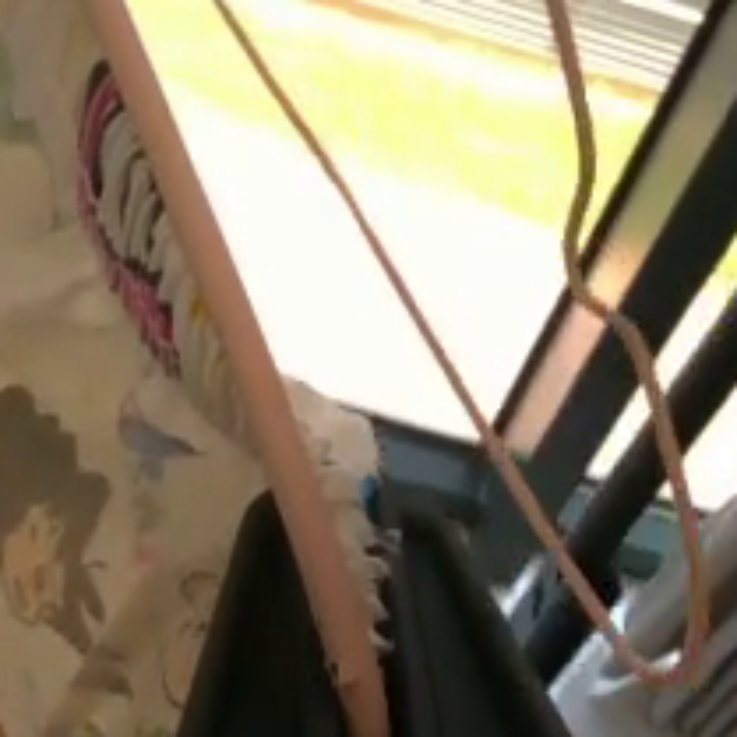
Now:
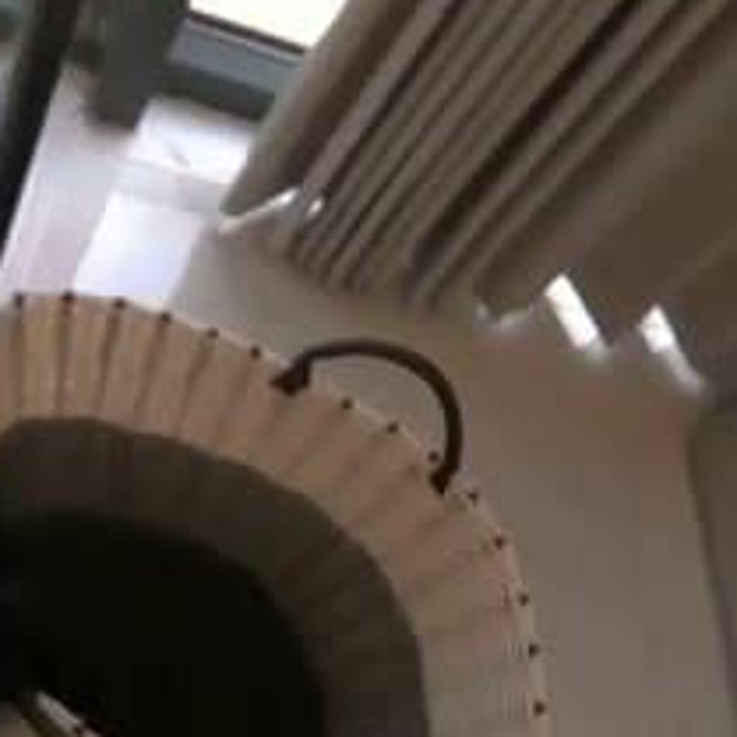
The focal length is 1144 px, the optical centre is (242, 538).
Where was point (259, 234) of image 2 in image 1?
[640, 700]
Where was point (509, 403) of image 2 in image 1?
out of view
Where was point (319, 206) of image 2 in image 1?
[713, 677]
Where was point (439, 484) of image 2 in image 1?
out of view
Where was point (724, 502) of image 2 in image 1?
out of view
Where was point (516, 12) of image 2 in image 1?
out of view
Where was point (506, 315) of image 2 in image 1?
out of view
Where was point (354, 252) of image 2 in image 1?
out of view
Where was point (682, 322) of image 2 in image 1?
out of view
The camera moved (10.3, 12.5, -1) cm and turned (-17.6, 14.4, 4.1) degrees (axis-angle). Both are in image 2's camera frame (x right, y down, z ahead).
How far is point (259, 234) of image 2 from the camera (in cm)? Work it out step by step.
Match in image 1: (640, 700)
Lens distortion: small
Corrected for the turn = (640, 700) rotated by (17.6, -14.4, -4.1) degrees = (335, 327)
Parallax in y = 327 - 234 = 93 px
Pixels from centre = 327 - 538 = -211 px
Depth = (focal length × move down - pixels from centre × move ahead) / parallax = (1144 × 12.5 - (-211) × (-1)) / 93 = (14300 - 211) / 93 = 14089 / 93 = 151.5 cm
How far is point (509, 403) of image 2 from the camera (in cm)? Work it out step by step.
Match in image 1: out of view, so can't triangulate
Depth ≈ 158.4 cm
